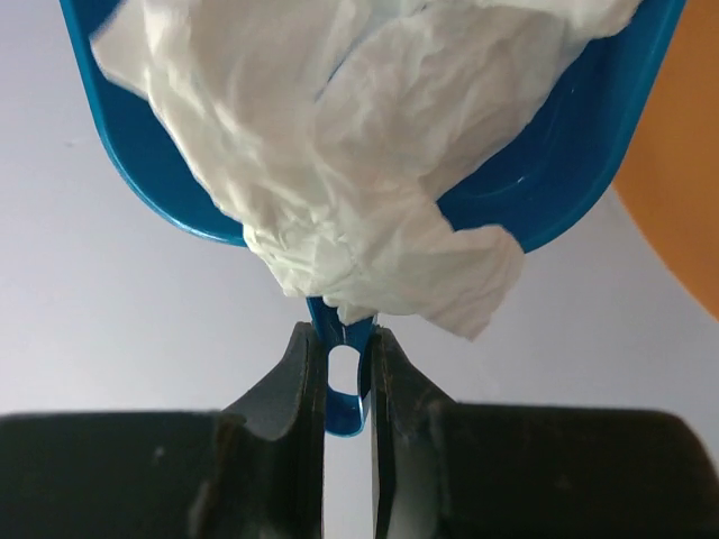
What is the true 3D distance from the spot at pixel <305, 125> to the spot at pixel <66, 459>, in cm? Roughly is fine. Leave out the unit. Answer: 7
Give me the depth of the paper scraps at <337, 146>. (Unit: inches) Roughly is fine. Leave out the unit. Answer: 3
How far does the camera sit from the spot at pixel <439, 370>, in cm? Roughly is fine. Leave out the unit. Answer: 28
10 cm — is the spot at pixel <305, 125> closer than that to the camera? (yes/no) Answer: Yes.
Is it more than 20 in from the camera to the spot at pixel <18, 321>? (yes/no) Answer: No.
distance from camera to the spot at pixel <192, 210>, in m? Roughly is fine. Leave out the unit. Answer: 0.11
